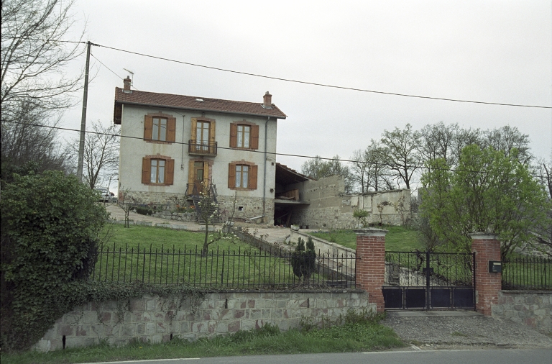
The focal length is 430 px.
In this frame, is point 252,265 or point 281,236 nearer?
point 252,265

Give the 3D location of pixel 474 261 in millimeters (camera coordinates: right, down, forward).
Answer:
(5179, 2077, 11367)

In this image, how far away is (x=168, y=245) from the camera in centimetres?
1452

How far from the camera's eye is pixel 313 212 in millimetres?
32625

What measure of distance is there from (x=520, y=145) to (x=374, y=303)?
34836 mm

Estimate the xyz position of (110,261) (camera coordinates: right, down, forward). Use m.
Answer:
(-4.35, 2.09, 11.42)

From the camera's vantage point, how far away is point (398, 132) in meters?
41.4

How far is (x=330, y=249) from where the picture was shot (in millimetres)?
15805

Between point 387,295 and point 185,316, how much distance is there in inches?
190

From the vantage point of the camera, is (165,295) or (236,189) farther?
(236,189)

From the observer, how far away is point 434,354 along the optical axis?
852 centimetres

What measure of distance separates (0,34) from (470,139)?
3905cm

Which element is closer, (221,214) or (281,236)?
(281,236)

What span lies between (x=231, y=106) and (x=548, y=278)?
21.8 metres

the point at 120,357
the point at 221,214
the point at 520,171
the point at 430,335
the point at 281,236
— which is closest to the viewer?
the point at 120,357

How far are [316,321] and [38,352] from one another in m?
5.51

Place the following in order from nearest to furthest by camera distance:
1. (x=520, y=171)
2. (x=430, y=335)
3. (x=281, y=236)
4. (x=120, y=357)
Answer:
(x=120, y=357) → (x=430, y=335) → (x=520, y=171) → (x=281, y=236)

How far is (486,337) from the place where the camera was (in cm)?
970

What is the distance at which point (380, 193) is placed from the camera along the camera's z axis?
27.0 m

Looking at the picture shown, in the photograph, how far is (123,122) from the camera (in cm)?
2748

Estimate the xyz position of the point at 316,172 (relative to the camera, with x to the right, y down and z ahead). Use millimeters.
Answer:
(4847, -1158, 51875)

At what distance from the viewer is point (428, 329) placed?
977 cm

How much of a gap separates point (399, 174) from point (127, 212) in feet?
94.9
